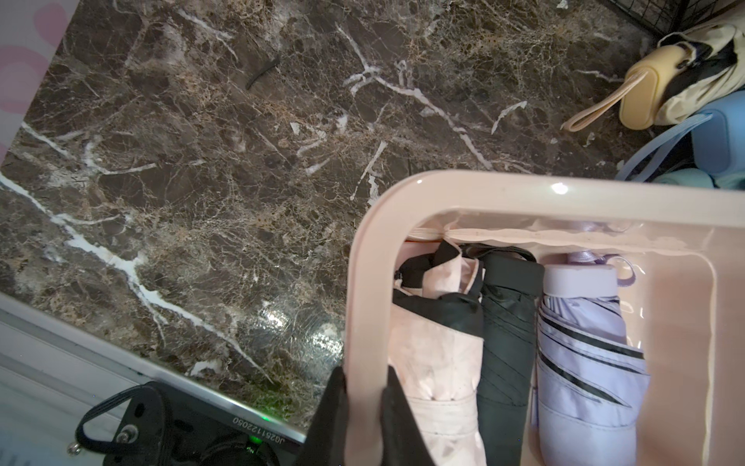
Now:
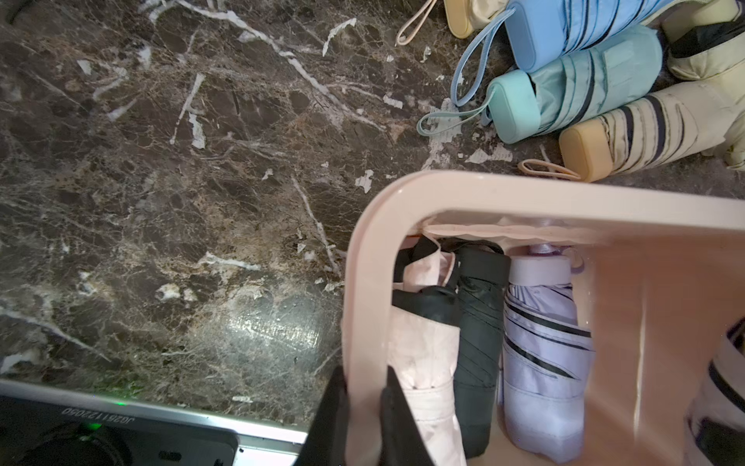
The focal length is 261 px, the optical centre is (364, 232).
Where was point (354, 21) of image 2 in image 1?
[524, 104]
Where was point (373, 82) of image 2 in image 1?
[535, 162]
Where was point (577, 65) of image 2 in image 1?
out of view
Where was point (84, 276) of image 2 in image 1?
[265, 304]
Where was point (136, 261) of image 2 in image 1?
[306, 298]
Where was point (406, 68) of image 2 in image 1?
[568, 152]
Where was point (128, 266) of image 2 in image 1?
[300, 301]
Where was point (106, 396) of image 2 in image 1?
[264, 413]
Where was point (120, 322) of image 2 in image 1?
[285, 350]
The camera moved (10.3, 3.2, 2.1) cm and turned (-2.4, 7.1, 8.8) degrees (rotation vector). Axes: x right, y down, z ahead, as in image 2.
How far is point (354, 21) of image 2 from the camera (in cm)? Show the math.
In image 1: (524, 104)
Lens distortion: small, but non-square pixels can throw off triangulation
Estimated depth ≈ 22.1 cm
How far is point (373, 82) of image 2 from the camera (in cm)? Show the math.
In image 1: (535, 162)
Lens distortion: small, but non-square pixels can throw off triangulation
Estimated depth ≈ 22.5 cm
